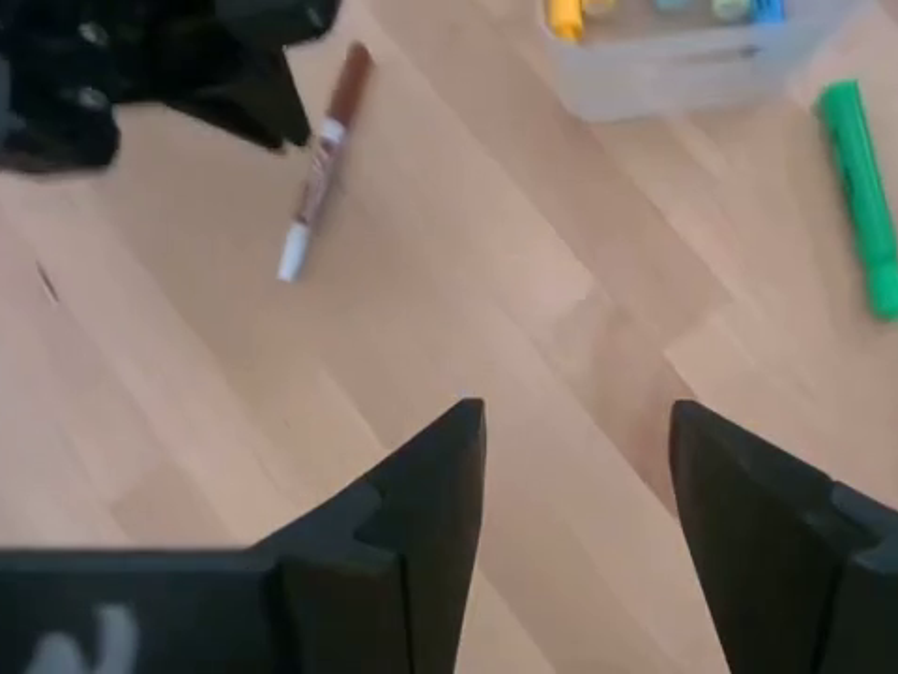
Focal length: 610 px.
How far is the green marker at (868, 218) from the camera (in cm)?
30.8
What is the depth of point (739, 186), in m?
0.318
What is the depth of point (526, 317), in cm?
31.8
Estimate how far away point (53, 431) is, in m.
0.330
